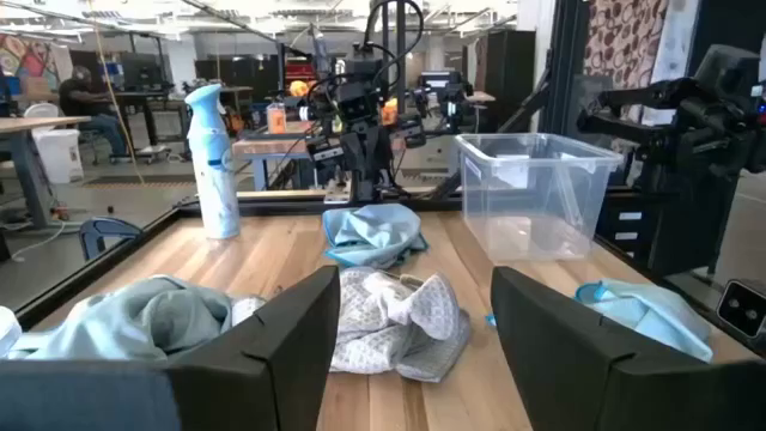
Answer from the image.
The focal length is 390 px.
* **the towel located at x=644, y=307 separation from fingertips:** 31.9 cm
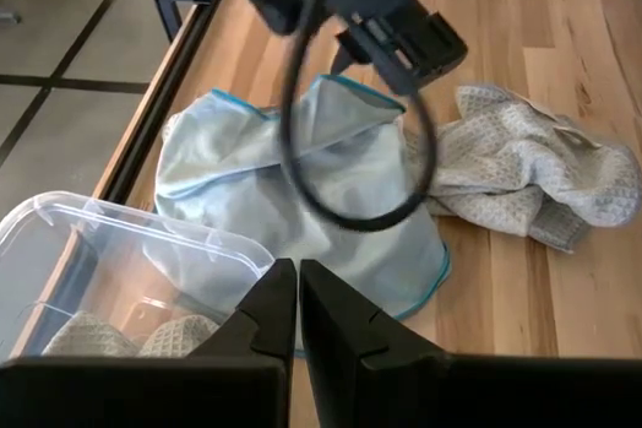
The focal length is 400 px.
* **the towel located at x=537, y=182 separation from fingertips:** 29.5 cm
